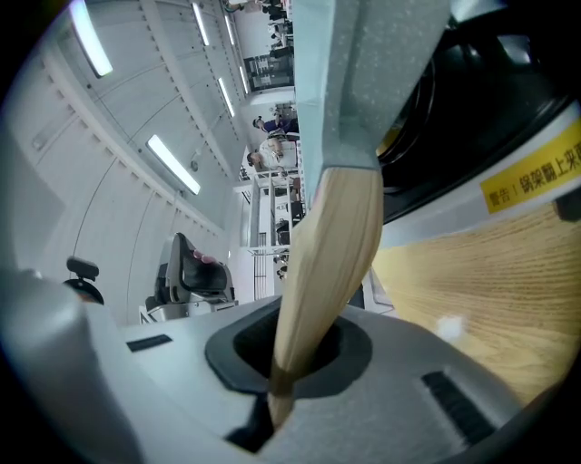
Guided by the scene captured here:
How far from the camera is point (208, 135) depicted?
2663 mm

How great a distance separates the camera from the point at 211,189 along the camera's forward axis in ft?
10.26

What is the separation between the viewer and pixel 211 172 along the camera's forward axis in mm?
3091

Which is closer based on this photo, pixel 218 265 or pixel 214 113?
pixel 218 265

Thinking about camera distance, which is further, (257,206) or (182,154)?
(257,206)

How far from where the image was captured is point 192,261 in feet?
0.62

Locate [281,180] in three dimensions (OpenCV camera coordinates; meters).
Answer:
(-0.266, -1.272, 3.490)

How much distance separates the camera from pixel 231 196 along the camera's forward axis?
4.03m

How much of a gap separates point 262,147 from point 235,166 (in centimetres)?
281.6

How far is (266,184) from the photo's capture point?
3.66 meters

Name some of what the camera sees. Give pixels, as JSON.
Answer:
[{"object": "handle", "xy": [331, 236]}]

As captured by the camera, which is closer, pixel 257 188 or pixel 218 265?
pixel 218 265

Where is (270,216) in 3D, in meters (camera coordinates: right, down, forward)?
(-0.474, -0.288, 3.058)

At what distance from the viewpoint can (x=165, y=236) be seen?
1712 mm

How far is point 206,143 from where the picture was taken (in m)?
2.79

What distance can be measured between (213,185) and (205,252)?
5.741ft

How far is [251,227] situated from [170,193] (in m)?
1.75

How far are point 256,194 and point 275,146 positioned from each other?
162.2 centimetres
